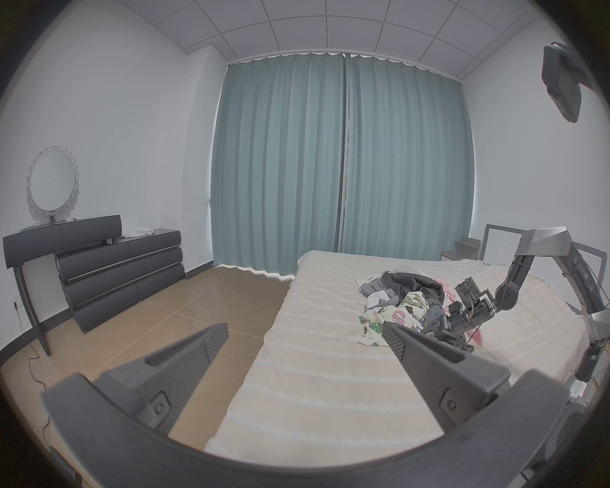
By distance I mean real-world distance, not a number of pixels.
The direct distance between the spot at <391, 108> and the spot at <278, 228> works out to 6.3 feet.
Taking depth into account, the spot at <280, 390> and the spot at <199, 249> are 6.4 feet apart.
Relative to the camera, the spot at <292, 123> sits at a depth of 5.1 feet.
